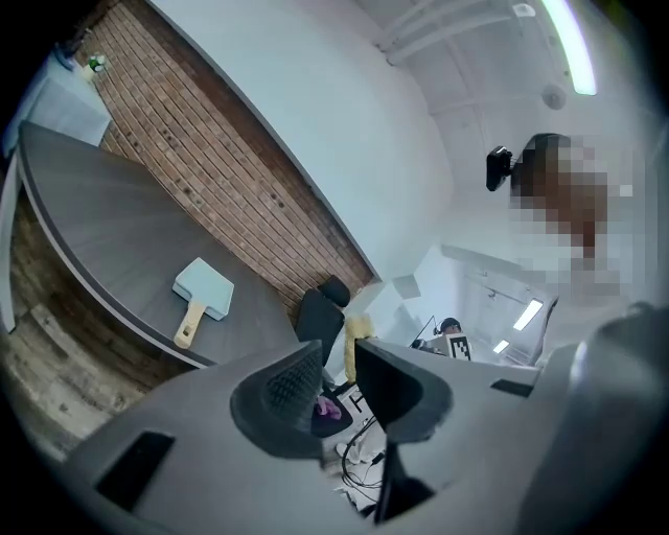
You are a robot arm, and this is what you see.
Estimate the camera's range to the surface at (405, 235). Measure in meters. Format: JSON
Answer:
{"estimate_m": 1.45}
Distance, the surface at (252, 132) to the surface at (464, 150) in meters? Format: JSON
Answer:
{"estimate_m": 2.15}
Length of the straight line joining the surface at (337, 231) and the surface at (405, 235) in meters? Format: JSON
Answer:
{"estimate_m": 0.69}
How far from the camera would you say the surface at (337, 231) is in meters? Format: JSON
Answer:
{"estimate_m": 1.23}
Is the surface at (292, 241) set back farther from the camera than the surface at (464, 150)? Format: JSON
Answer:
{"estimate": false}
